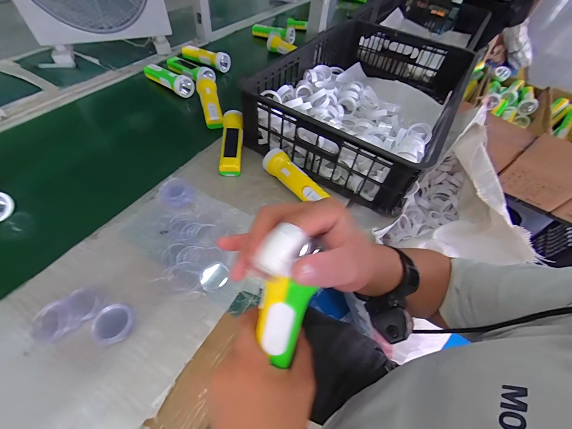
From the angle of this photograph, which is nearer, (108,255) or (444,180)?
(108,255)

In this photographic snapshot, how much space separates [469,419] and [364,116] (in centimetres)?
63.3

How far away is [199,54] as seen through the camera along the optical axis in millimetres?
779

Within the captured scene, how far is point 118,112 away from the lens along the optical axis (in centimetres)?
98.5

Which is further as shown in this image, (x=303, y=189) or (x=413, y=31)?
(x=413, y=31)

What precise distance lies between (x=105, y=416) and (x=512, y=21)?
6.397ft

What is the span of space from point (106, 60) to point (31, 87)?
20.6cm

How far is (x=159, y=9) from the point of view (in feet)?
2.557

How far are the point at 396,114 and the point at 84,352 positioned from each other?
76.5 cm

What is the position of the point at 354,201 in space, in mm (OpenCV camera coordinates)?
(143, -27, 532)

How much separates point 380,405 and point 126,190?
4.103 feet

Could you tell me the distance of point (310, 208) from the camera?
180mm

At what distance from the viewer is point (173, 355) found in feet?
1.093

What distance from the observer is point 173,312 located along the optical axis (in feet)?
1.192

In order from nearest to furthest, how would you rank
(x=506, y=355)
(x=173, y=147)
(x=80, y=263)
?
(x=506, y=355)
(x=80, y=263)
(x=173, y=147)

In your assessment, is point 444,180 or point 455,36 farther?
point 455,36

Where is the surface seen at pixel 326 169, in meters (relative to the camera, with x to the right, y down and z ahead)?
(0.086, -0.096, 0.542)

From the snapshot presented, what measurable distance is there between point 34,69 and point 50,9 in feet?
0.541

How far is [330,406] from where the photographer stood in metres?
0.391

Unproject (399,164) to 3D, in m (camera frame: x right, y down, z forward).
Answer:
(0.181, -0.080, 0.406)

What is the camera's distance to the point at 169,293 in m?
0.377

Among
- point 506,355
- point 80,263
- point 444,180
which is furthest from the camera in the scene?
point 444,180

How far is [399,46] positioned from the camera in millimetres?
777
